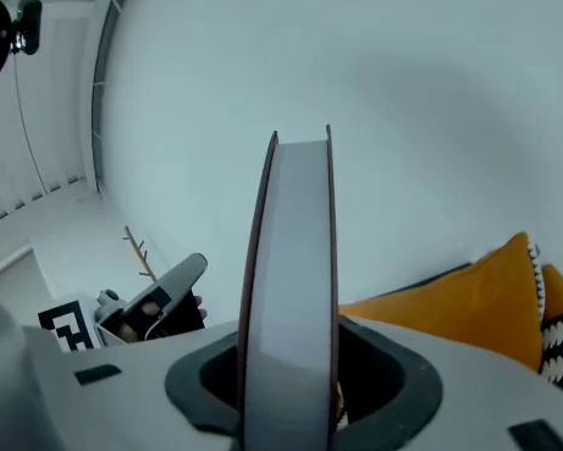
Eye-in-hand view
distance camera the point at [447, 105]
[A] 11.7 cm
[B] 23.1 cm
[C] 3.0 cm
[D] 5.9 cm
Answer:
B
depth of the point at [335, 80]
[A] 17.4 cm
[B] 32.1 cm
Answer:
B
how much behind the point at [244, 150] is the point at [180, 193]
[A] 4.5 cm
[B] 8.3 cm
[C] 15.2 cm
[D] 28.0 cm
Answer:
D
Can you estimate how far the point at [145, 126] is from the point at [363, 84]?
[A] 146.3 cm
[B] 217.1 cm
[C] 66.5 cm
[D] 98.7 cm
Answer:
D
what is distance of the point at [224, 108] to the camera
[A] 14.7 cm
[B] 49.6 cm
[C] 27.0 cm
[D] 91.2 cm
Answer:
B
depth of the point at [363, 84]
[A] 62.2 cm
[B] 29.9 cm
Answer:
B
How far back from the lens is the point at [145, 126]?
[A] 42.3 cm
[B] 75.9 cm
Answer:
B
